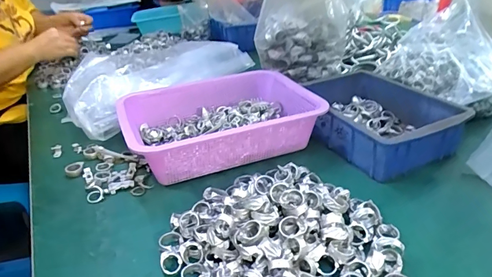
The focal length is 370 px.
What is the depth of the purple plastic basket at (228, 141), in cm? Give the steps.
Opposite edges: (125, 143), (328, 102)
Actual size: about 34.3 cm
Size in pixels = sqrt((328 - 125)^2 + (143 - 102)^2) = 207 px
Distance = focal length * actual size / size in pixels = 370 * 34.3 / 207 = 61.3 cm
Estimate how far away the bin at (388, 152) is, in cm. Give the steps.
Opposite edges: (303, 85), (459, 142)
Actual size: about 27.9 cm
Size in pixels = sqrt((459 - 303)^2 + (142 - 85)^2) = 166 px
Distance = focal length * actual size / size in pixels = 370 * 27.9 / 166 = 62.2 cm
